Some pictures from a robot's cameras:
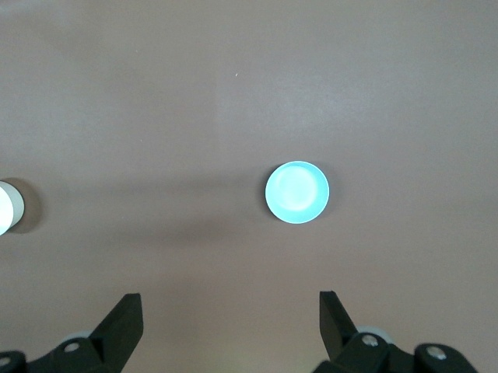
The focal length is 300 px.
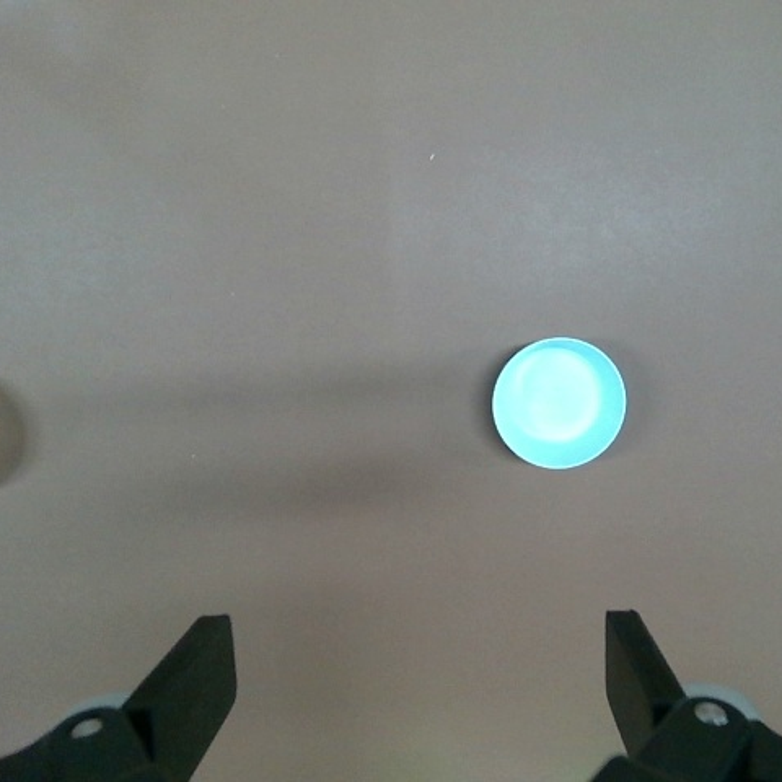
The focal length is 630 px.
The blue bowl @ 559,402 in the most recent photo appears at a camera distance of twenty-four inches.
